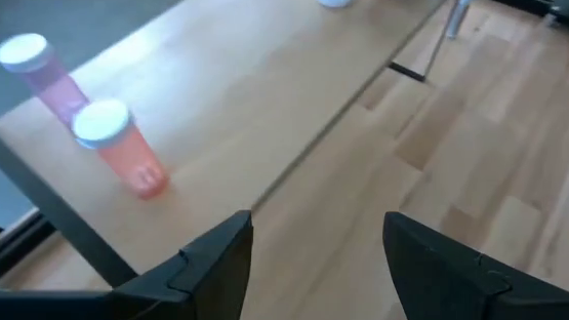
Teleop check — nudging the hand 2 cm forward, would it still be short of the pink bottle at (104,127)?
Yes.
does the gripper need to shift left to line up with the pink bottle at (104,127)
Yes.
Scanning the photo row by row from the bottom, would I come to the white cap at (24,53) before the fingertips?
No.
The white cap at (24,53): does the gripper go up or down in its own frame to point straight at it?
Up.
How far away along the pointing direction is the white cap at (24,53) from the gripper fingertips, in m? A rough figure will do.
Around 0.10 m.
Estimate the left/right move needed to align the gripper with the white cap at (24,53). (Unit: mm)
Left 161 mm.
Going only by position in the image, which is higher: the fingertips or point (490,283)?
The fingertips.
